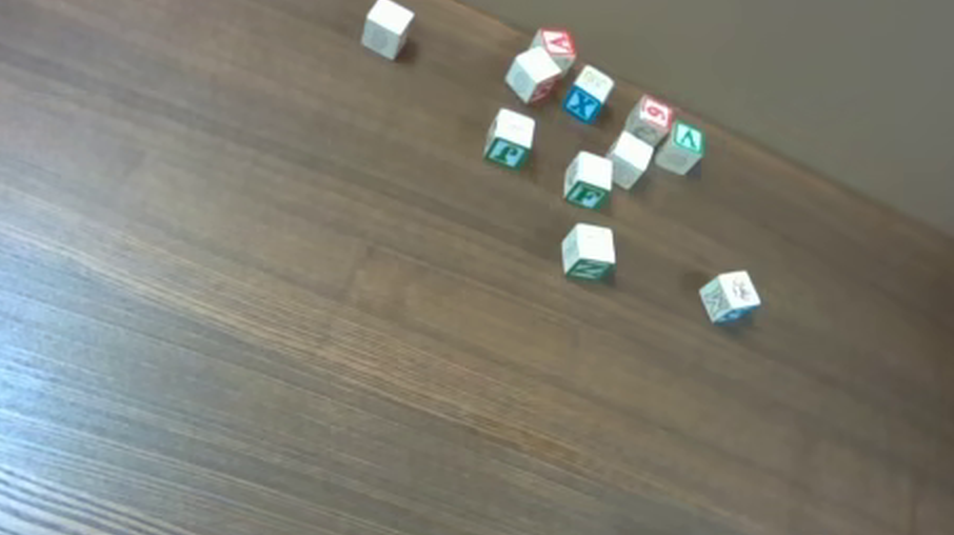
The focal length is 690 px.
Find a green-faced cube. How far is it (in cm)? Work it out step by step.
Pixel: (510, 137)
Endpoints: (501, 165), (518, 115)
Size in pixels = √((518 − 501)² + (165 − 115)²) = 53 px
True size ≈ 4.1 cm
Distance = focal length × true size ÷ size in pixels = 690 × 4.1 ÷ 53 = 53.4 cm
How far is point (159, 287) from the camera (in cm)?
43.4
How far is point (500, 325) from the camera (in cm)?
50.1
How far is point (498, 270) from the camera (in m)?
0.522
